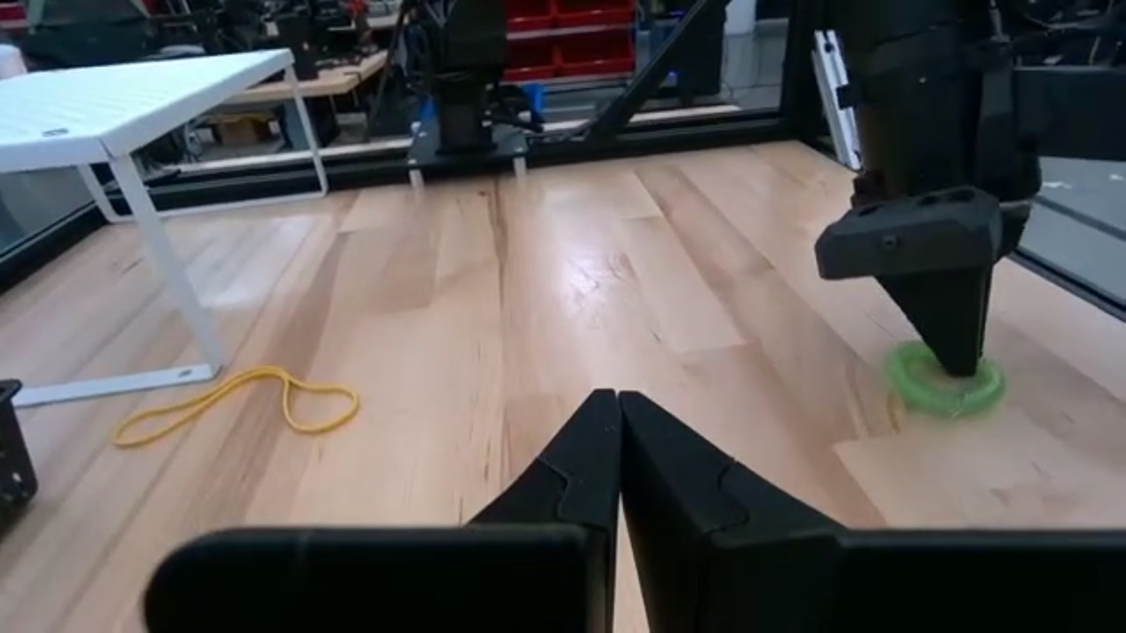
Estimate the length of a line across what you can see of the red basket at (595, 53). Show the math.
Real span ≈ 43.6 cm
Opposite edges: (560, 56), (632, 50)
Span in the image = √((632 - 560)² + (56 - 50)²) = 72 px
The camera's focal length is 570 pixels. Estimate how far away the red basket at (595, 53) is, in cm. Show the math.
Depth = focal length × real span / span in the image = 570 × 43.6 / 72 = 345.2 cm
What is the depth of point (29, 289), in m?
0.448
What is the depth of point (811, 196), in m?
0.486
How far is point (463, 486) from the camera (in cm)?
24.3
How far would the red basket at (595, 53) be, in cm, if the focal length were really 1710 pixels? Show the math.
Depth = focal length × real span / span in the image = 1710 × 43.6 / 72 = 1035.5 cm
